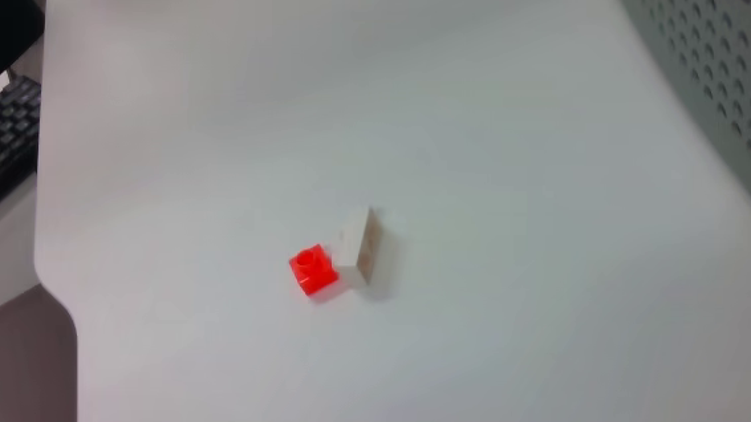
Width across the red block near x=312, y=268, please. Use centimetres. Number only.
1.6
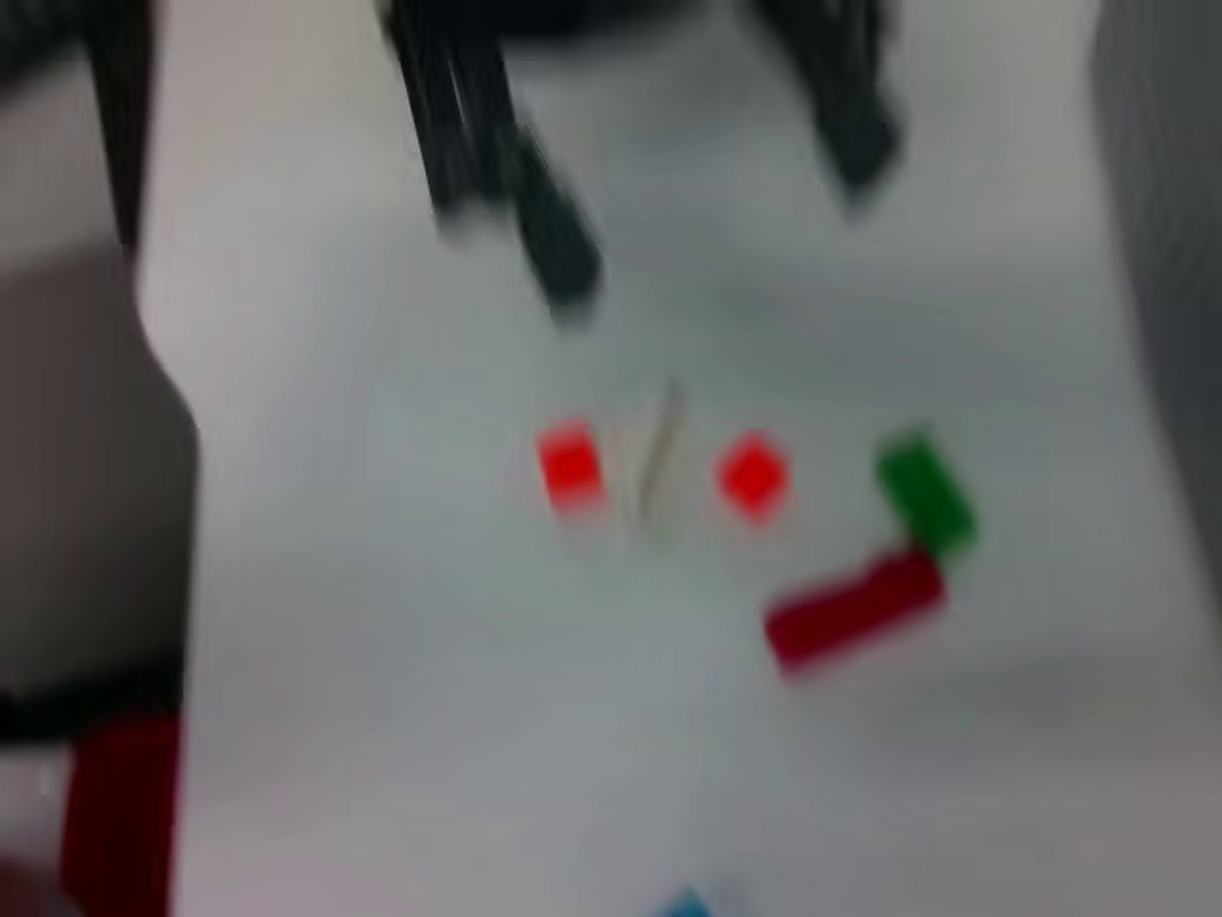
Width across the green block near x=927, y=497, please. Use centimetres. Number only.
1.8
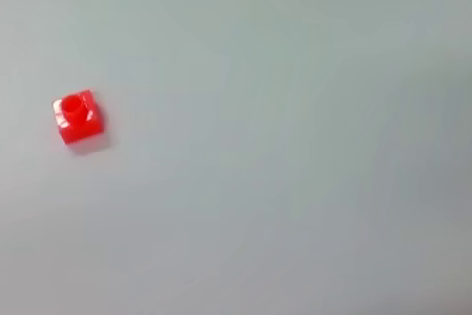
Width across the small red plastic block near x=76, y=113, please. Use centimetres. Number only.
1.6
